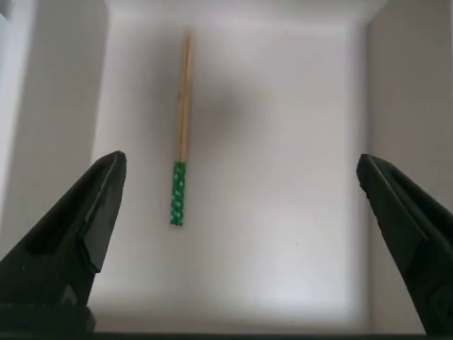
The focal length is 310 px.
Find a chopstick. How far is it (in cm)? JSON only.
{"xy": [177, 202], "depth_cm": 35.3}
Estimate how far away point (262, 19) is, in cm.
36.6
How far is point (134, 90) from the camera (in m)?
0.370
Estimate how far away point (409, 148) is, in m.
0.269
